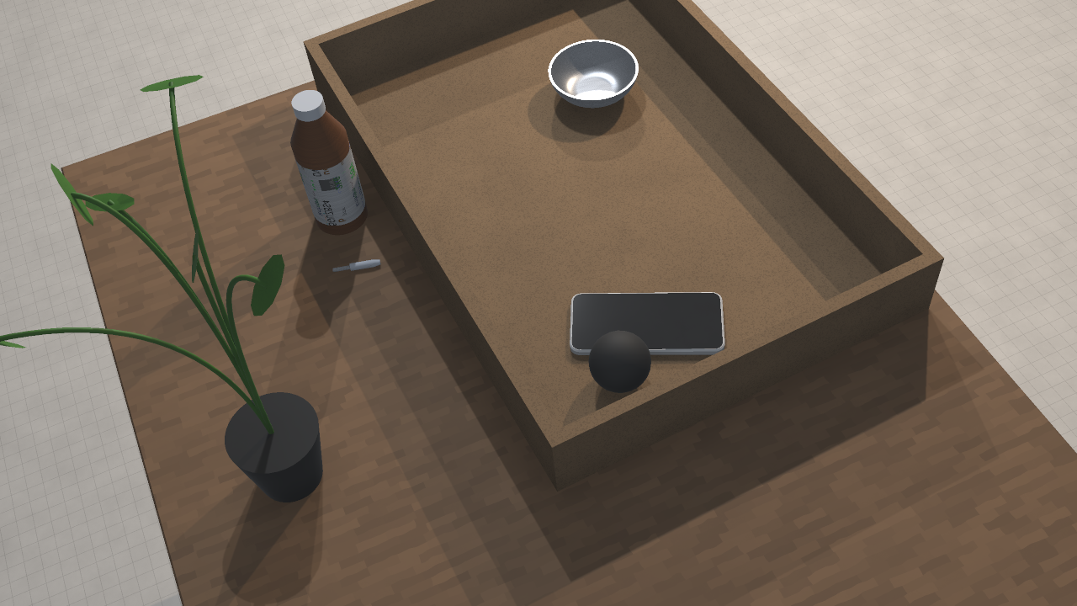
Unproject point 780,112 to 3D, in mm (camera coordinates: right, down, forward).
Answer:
(246, -194, 1216)

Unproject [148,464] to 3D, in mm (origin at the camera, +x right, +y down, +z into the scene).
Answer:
(-357, 147, 1093)

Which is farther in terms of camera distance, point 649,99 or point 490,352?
point 649,99

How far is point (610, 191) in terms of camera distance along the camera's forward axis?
1.254m

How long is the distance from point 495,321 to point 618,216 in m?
0.179

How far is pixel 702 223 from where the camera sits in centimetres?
121.8

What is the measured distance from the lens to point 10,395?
2.032 meters

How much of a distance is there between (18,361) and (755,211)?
142.6 cm

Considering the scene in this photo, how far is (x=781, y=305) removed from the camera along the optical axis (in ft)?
3.764

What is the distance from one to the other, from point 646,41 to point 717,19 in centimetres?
116.4

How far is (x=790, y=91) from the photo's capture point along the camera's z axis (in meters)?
2.350

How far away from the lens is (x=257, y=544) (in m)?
1.034

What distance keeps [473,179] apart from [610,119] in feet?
0.558

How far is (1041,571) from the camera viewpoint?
969mm

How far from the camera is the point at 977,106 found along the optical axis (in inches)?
90.05

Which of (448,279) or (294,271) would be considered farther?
(294,271)

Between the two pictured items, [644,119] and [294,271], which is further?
[644,119]

